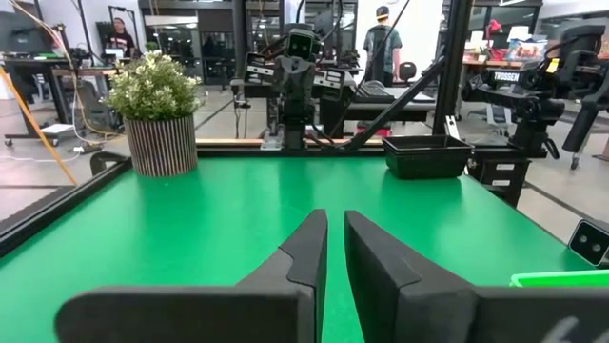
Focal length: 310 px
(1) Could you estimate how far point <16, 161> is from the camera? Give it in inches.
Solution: 112.5 in
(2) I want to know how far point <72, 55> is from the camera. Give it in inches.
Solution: 127.1 in
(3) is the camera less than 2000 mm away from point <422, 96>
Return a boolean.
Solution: True
